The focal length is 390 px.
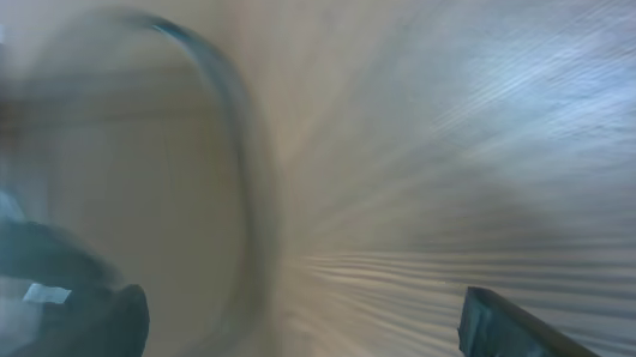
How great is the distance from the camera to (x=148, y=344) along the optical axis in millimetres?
790

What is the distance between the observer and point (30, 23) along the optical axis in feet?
2.180

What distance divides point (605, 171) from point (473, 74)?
0.066m

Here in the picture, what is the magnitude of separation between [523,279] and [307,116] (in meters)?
0.259

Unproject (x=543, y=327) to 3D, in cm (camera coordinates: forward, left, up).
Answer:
(7.3, -4.1, -2.7)

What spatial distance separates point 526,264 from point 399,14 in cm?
14.1

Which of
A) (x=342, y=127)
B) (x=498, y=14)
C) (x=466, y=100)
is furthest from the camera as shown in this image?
(x=342, y=127)

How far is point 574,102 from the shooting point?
129mm

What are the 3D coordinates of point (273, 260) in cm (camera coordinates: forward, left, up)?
(70.8, 8.2, -14.8)

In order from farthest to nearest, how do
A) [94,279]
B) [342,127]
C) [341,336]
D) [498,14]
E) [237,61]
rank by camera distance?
[237,61] > [341,336] > [342,127] > [94,279] > [498,14]

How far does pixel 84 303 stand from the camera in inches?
9.72

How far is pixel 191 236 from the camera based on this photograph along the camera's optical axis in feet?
2.797

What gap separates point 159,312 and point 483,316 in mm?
843

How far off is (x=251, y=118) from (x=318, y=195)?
30.6 centimetres

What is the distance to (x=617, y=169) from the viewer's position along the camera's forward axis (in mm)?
122

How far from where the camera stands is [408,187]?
0.237m

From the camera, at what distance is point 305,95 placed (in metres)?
0.379

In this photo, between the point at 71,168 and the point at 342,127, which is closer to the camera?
the point at 342,127

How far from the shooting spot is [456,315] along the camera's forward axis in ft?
0.710

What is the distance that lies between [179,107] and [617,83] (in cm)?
90.8

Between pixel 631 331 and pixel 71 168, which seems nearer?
pixel 631 331

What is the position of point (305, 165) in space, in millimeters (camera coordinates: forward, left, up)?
(421, 14, 14)

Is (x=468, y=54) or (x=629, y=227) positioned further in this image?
(x=468, y=54)
